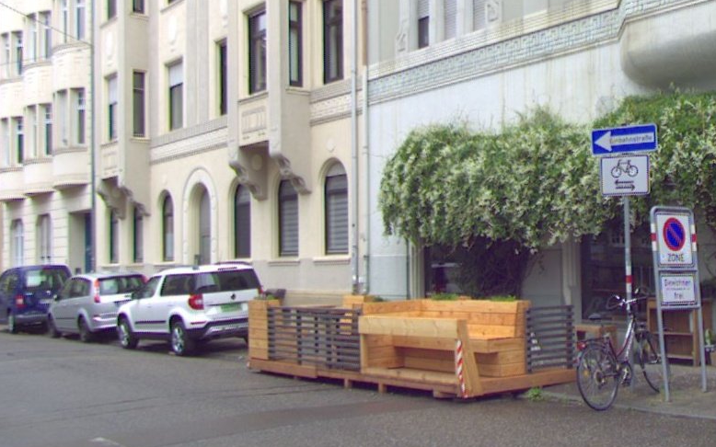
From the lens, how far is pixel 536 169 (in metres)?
13.5

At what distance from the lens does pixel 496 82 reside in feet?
51.9

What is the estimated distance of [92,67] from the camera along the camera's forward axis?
1199 inches

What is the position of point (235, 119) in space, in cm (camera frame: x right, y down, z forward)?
(-287, -239, 2236)

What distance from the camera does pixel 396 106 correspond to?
18.3 meters

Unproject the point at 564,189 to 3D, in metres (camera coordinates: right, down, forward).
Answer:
(2.99, -0.48, 12.96)

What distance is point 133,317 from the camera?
19.6 metres

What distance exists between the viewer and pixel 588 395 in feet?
30.9

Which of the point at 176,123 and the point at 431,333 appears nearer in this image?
the point at 431,333

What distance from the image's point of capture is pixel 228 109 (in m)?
22.6

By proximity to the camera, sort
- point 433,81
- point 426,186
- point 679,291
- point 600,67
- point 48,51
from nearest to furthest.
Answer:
point 679,291
point 600,67
point 426,186
point 433,81
point 48,51

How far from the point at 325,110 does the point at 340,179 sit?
1518mm

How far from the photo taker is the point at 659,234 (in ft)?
32.8

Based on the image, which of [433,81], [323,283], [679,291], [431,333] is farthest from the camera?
[323,283]

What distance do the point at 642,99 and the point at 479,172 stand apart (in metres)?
2.80

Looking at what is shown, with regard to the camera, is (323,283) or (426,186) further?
(323,283)

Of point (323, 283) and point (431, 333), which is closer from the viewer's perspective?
point (431, 333)

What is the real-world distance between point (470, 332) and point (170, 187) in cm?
1844

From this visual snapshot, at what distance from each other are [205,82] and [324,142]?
627 cm

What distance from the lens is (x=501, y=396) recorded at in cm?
1062

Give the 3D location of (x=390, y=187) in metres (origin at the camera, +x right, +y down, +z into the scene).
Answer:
(0.60, -0.63, 16.35)

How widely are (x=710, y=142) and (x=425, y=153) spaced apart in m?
5.86

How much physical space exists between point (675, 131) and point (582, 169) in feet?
6.13
